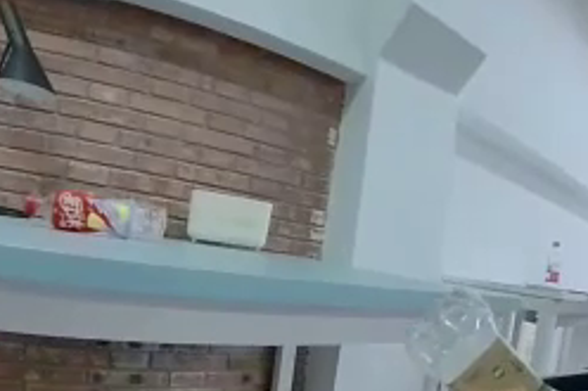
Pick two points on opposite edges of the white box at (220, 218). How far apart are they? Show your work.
Real size ~ 19.4 cm
Opposite edges: (190, 214), (268, 225)
Size in pixels = sqrt((268 - 190)**2 + (225 - 214)**2) = 79 px
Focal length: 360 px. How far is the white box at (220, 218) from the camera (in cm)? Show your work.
Distance from the camera = focal length * real size / size in pixels = 360 * 19.4 / 79 = 88.4 cm
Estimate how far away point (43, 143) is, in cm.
80.4
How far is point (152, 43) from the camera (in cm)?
93.3
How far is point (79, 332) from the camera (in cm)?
25.2
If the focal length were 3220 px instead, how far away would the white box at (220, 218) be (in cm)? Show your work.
Distance from the camera = focal length * real size / size in pixels = 3220 * 19.4 / 79 = 790.7 cm
